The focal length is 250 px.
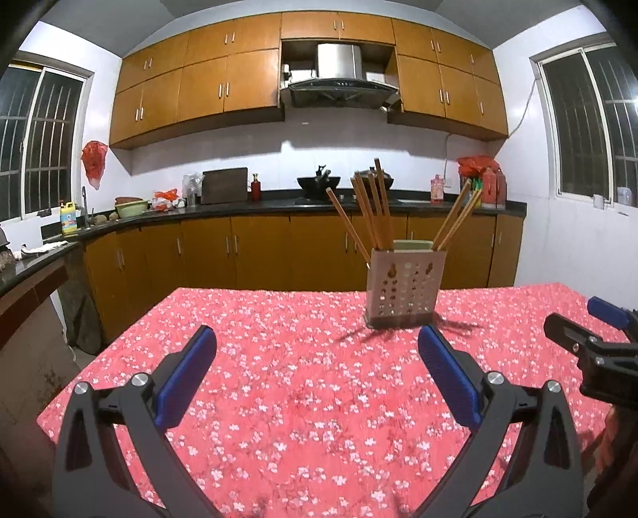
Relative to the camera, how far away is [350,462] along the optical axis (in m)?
0.17

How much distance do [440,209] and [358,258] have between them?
0.66 m

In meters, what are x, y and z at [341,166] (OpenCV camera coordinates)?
(0.193, -0.770, 1.916)

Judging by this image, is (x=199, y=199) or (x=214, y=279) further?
(x=199, y=199)

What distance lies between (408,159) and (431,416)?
2098mm

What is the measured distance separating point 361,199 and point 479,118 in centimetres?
204.8

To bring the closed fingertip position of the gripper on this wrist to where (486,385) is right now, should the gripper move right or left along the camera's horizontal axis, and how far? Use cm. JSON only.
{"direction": "right", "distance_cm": 5.8}

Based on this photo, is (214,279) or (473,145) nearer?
(214,279)

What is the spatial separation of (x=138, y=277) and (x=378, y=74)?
2.57 metres

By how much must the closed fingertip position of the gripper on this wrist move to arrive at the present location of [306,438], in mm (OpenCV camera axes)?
(-12, 146, 71)

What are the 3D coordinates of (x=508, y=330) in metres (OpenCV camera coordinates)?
(0.364, 0.135, 0.349)

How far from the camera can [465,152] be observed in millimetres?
1885

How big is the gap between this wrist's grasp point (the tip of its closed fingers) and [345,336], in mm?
280

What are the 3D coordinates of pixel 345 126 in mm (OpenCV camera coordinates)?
(226, -1121, 1827)

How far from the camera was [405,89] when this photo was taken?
1422 mm

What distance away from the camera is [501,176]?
1610 mm

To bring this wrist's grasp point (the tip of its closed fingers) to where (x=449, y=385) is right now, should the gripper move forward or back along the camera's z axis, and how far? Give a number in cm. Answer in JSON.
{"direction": "back", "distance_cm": 5.3}

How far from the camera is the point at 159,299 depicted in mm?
1592

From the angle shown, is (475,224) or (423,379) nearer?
(423,379)

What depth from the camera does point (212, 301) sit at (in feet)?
1.65

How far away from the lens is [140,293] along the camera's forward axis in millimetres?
1431

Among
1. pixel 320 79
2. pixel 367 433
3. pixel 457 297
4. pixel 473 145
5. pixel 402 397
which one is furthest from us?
pixel 473 145

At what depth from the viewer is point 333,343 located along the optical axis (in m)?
0.37

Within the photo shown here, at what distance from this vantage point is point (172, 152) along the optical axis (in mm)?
1817

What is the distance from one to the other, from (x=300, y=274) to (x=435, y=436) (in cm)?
140.7

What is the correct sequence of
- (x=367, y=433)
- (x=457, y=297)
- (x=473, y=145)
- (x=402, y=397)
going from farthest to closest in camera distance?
(x=473, y=145) → (x=457, y=297) → (x=402, y=397) → (x=367, y=433)

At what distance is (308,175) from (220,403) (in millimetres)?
1898
